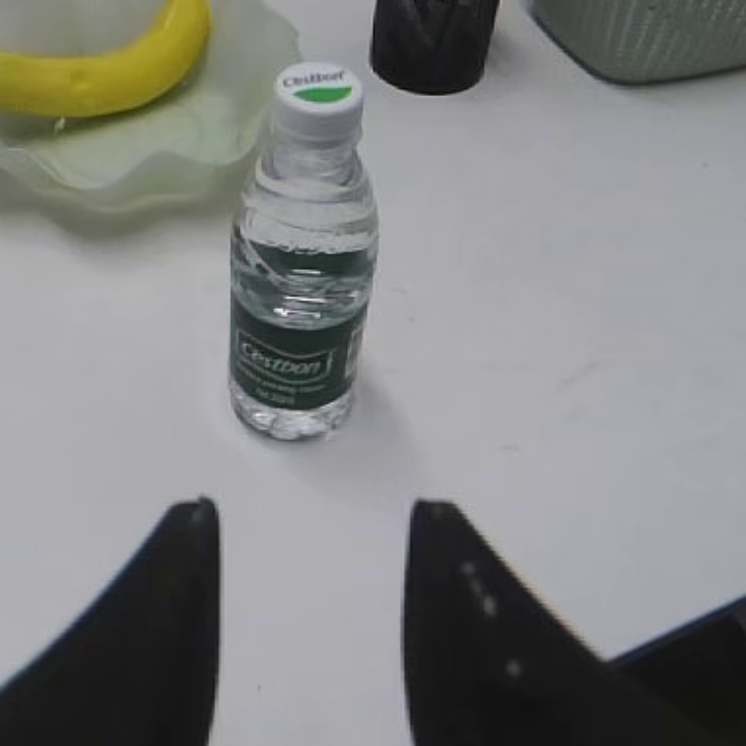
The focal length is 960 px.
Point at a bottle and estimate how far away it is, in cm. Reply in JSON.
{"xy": [303, 229], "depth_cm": 35.0}
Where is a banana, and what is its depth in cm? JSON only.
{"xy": [86, 84], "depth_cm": 56.0}
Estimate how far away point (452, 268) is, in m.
0.518
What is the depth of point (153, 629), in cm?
8.6
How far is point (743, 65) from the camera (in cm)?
66.6
